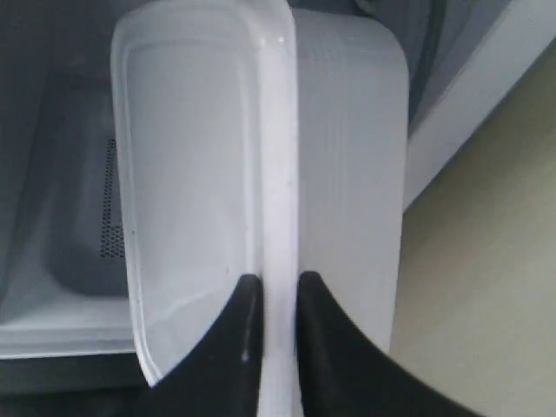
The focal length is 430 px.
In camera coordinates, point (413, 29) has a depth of 20.4cm.
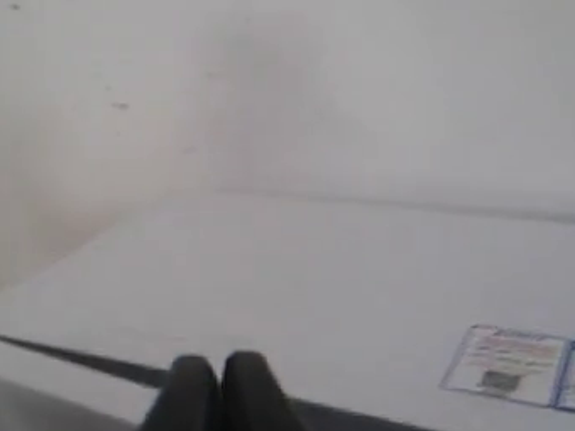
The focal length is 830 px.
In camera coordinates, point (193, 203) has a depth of 67.4cm.
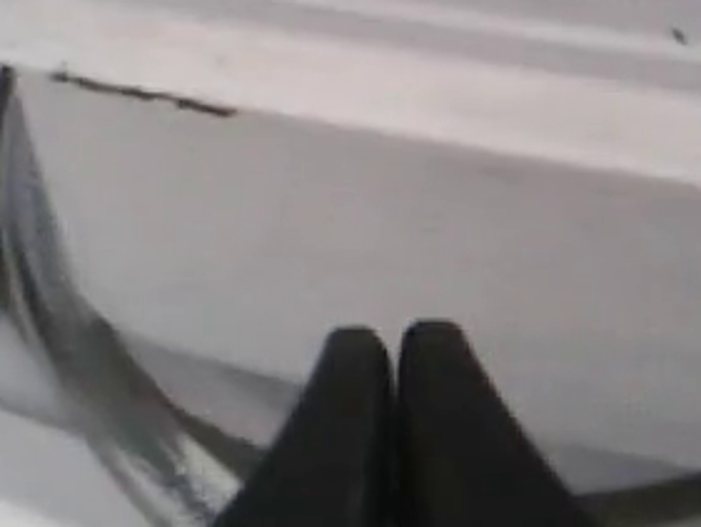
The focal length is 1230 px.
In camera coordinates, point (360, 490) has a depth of 8.9cm.
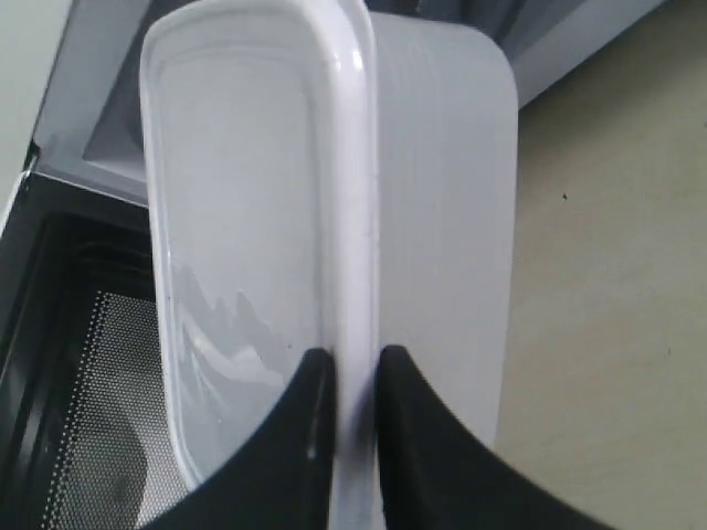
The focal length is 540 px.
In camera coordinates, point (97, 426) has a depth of 33.2cm.
